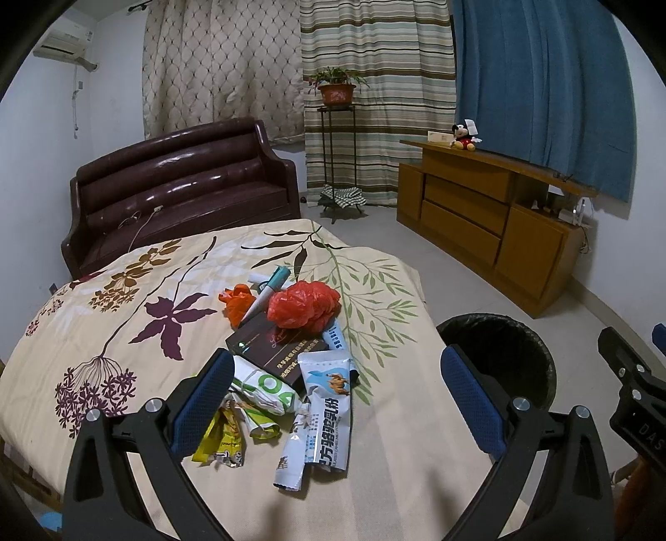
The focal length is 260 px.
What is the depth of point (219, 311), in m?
0.29
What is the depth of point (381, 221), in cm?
205.8
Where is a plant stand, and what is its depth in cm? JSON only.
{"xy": [327, 202], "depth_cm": 207.2}
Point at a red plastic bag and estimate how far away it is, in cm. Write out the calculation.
Location: (308, 305)
Edge pixels: (300, 327), (308, 282)
Size in pixels = √((308 − 300)² + (327 − 282)²) = 46 px
True size ≈ 4.3 cm
Distance from the camera = focal length × true size ÷ size in pixels = 260 × 4.3 ÷ 46 = 24.3 cm
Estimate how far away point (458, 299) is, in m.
1.21
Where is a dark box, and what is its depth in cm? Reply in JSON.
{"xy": [271, 348], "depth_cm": 22.3}
